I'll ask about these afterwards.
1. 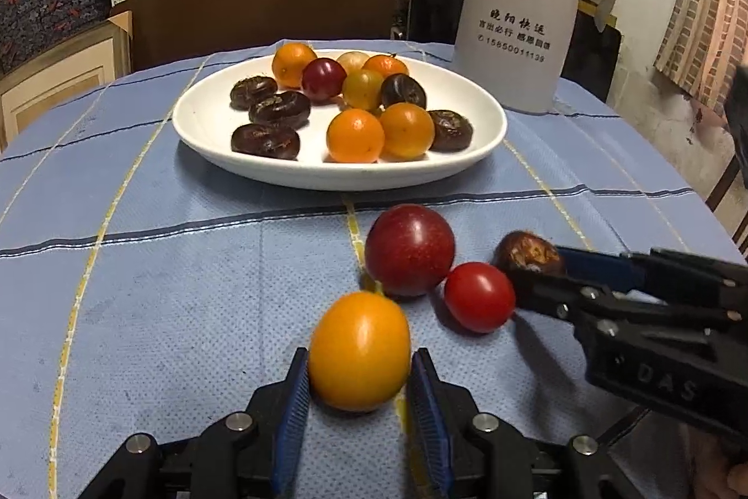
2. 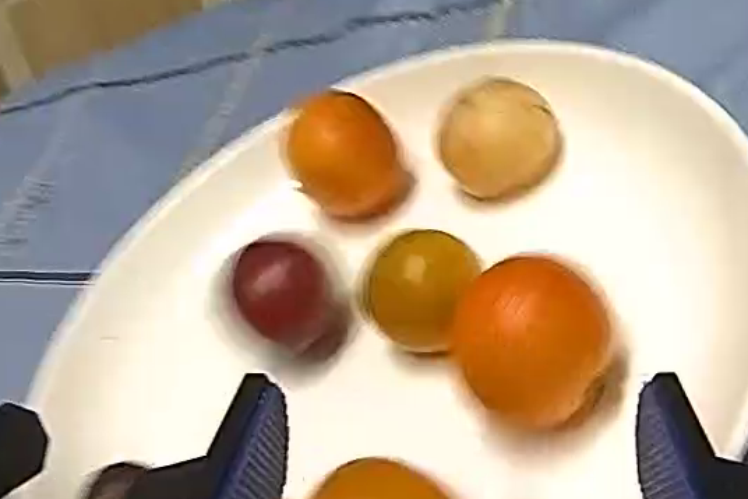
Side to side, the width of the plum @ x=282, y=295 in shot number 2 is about 31 mm.
